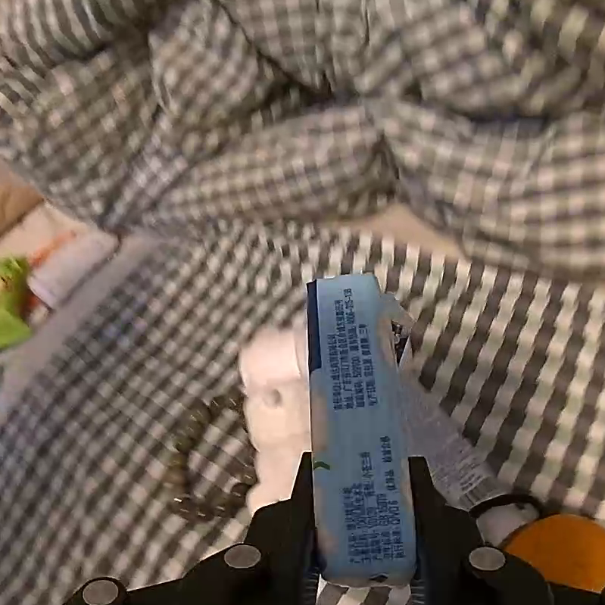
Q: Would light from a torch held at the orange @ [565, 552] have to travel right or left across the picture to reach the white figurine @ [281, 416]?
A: left
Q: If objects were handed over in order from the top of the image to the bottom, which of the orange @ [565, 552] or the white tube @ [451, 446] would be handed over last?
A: the orange
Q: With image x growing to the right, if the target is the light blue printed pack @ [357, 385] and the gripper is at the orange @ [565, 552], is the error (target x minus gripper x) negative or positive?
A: negative
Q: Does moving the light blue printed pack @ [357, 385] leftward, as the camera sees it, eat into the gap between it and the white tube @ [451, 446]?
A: no
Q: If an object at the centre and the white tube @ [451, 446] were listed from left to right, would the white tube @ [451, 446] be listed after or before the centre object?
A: after
